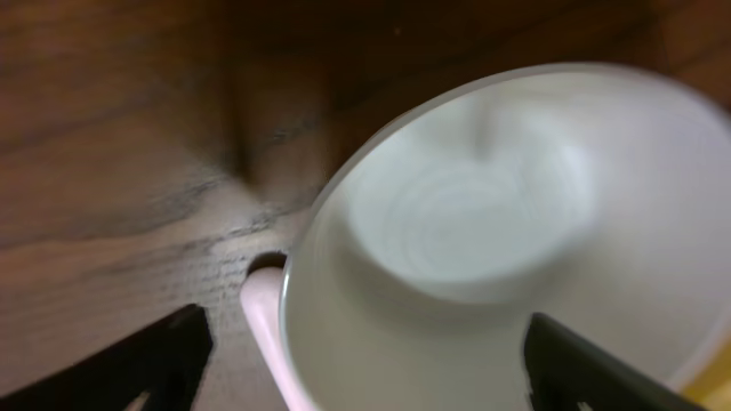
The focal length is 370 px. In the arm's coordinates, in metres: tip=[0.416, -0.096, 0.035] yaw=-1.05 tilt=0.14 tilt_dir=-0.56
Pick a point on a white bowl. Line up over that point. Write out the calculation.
White bowl: pixel (531, 200)
Spot straight below the gripper: (347, 259)
Offset right in the picture ≈ 0.066 m
Offset up in the picture ≈ 0.021 m
Picture right, in the arm's axes = (cos(yaw), sin(yaw)) = (cos(-1.05), sin(-1.05)) = (0.498, -0.867)
Picture up, in the arm's axes = (-sin(yaw), cos(yaw)) = (0.867, 0.498)
Move = offset right * picture right + offset up * picture up = 0.066 * (0.498, -0.867) + 0.021 * (0.867, 0.498) = (0.051, -0.047) m
Goal = tip + move = (0.416, -0.096) + (0.051, -0.047) = (0.467, -0.143) m
Distance to move = sqrt(0.051^2 + (-0.047)^2) = 0.069 m
Lined up to begin with (within 0.02 m)? 0.069 >= 0.02, so no
